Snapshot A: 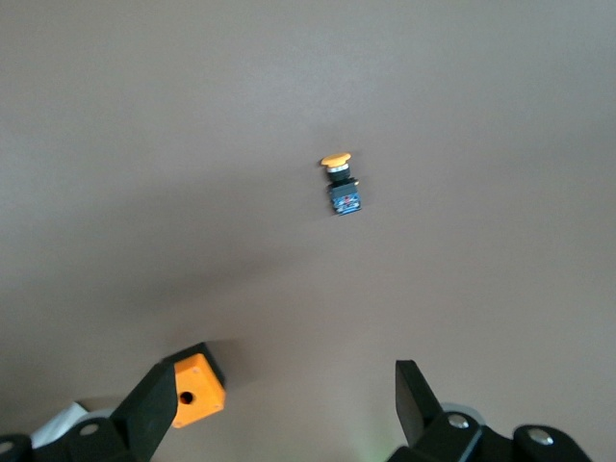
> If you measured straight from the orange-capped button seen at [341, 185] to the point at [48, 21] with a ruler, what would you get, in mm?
390mm
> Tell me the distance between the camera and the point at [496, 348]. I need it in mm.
Roughly 622mm from the viewpoint.
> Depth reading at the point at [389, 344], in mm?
The point at [389, 344] sits about 594mm away.
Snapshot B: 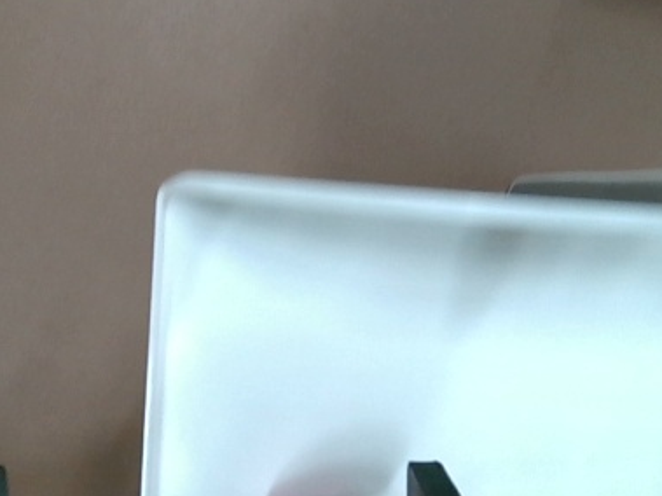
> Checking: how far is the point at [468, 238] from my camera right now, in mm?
212mm or so.
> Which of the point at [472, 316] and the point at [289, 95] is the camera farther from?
Looks like the point at [289, 95].
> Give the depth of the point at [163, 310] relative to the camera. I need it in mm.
Around 200mm.
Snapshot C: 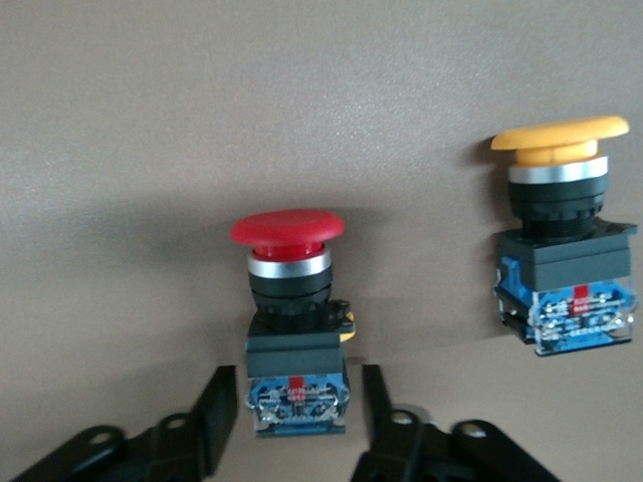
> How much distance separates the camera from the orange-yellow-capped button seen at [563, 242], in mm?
Looks like 126mm.
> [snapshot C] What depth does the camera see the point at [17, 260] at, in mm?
That's 151mm.
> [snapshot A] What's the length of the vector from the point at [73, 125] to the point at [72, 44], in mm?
92mm
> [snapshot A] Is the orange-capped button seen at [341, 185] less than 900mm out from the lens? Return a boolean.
true
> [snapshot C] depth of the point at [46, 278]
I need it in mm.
About 152mm from the camera.
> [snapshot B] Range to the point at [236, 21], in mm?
It's about 336mm away.
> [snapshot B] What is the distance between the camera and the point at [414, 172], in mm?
360mm from the camera.
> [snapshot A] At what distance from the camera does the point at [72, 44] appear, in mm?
Looks like 432mm.
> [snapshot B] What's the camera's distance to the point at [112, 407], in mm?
352mm from the camera.
